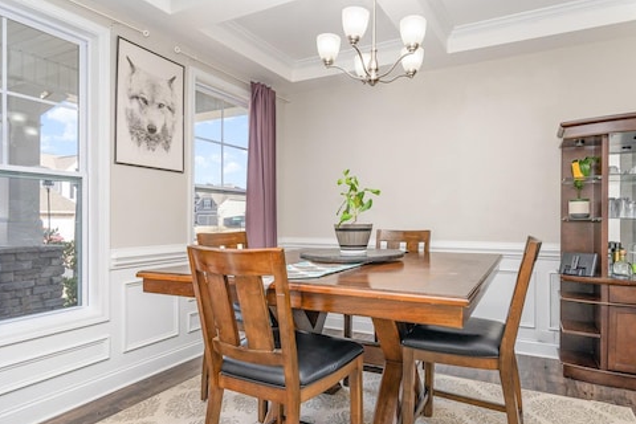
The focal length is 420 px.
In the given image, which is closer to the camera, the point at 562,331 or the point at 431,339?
the point at 431,339

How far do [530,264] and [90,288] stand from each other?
261 centimetres

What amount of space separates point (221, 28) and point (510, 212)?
2.77 m

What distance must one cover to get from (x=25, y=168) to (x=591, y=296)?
381 centimetres

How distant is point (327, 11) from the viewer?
310 cm

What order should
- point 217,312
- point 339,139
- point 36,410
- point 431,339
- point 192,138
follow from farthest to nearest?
1. point 339,139
2. point 192,138
3. point 36,410
4. point 431,339
5. point 217,312

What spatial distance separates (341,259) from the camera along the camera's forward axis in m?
2.16

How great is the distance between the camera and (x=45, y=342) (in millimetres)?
2475

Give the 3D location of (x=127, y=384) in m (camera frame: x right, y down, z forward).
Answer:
(-1.27, 1.16, 2.89)

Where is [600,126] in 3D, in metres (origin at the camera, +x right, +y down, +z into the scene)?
(1.94, -0.58, 2.69)

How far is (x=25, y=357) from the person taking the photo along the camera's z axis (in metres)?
2.38

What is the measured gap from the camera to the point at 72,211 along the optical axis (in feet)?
9.02

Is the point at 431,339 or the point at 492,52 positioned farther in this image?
the point at 492,52

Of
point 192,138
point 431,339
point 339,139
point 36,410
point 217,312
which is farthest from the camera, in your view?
point 339,139

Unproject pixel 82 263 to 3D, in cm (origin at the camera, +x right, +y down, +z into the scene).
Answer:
(-149, 33, 278)

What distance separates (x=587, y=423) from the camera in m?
2.12

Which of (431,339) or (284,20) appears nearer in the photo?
(431,339)

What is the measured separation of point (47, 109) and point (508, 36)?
323cm

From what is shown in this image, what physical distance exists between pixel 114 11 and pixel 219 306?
2.33 meters

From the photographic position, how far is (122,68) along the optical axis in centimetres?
292

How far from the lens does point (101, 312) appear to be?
279cm

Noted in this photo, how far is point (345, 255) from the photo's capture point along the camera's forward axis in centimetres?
231

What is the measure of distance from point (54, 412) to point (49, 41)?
2.17 m
